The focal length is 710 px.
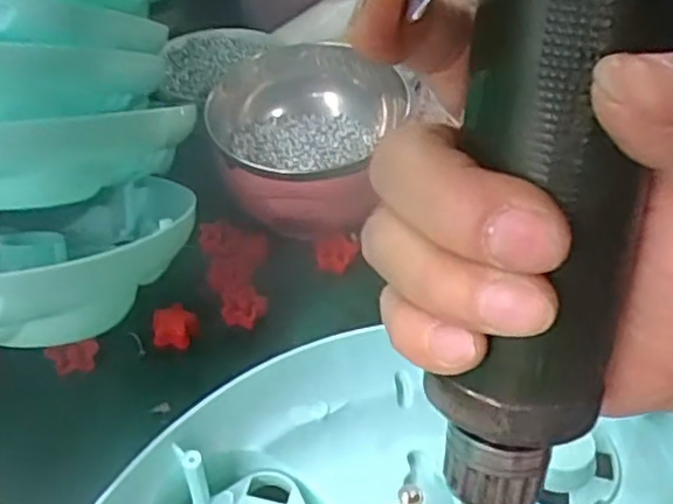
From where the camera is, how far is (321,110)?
47.5 centimetres

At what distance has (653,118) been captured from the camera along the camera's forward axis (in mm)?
120

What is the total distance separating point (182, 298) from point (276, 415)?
135 mm

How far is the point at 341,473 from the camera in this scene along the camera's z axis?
0.958 ft

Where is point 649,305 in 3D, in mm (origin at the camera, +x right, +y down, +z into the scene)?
(73, 12, 164)

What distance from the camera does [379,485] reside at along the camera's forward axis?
291 mm

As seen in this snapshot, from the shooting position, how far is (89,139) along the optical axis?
308mm

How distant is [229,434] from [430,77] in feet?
0.588

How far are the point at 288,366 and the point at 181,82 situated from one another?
28.7 cm

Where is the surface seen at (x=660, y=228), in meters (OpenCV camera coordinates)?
(0.071, -0.005, 0.155)

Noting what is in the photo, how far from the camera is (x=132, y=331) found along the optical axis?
39.7cm

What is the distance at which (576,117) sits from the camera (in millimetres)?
134

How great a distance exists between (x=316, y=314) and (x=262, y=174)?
3.40 inches

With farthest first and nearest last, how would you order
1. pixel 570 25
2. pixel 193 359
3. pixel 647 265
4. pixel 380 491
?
pixel 193 359
pixel 380 491
pixel 647 265
pixel 570 25

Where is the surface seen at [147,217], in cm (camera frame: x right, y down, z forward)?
(-11.1, -2.0, 41.6)

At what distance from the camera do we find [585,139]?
0.444 ft

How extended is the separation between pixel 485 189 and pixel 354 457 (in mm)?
188

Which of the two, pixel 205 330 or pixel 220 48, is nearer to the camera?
pixel 205 330

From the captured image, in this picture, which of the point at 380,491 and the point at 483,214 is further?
the point at 380,491

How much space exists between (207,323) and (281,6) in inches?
14.43

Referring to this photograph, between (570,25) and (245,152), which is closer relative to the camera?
(570,25)

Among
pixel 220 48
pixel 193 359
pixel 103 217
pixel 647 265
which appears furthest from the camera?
pixel 220 48

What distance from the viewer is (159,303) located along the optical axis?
1.319 feet
